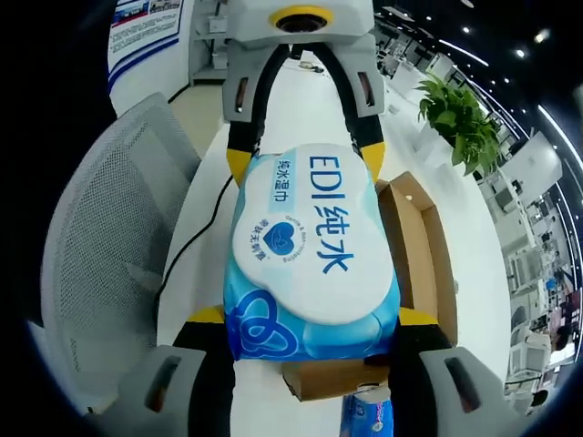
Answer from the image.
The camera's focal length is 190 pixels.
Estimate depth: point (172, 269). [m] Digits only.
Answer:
0.222
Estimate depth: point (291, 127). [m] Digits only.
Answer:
0.431
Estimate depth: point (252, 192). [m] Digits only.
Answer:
0.102
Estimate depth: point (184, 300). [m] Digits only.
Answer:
0.210
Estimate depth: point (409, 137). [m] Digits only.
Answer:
0.629
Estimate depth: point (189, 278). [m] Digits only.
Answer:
0.226
